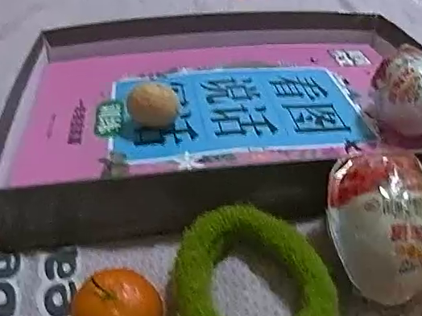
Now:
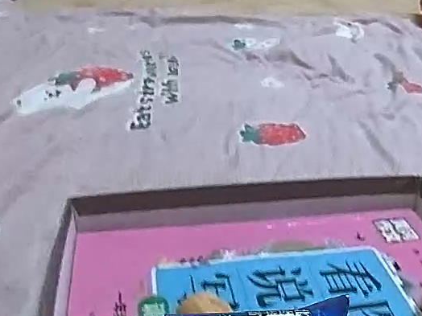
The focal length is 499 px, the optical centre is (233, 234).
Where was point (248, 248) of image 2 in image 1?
[204, 65]
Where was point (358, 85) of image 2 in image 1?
out of view
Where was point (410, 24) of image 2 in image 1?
out of view
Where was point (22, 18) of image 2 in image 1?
out of view
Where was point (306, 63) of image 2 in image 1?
out of view
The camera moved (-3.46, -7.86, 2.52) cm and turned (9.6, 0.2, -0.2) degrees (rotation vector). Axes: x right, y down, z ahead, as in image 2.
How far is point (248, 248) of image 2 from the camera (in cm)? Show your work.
Match in image 1: (204, 65)
Lens distortion: too large to triangulate
Depth by eye ≈ 36.9 cm
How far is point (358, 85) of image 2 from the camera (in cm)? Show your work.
Match in image 1: out of view, so can't triangulate
Depth by eye ≈ 67.6 cm
